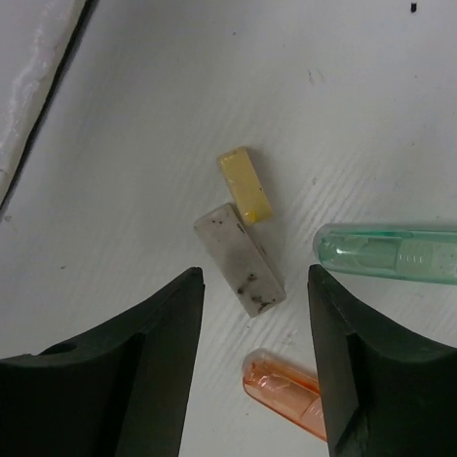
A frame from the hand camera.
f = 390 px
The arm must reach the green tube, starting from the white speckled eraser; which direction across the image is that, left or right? right
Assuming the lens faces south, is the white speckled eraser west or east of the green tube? east
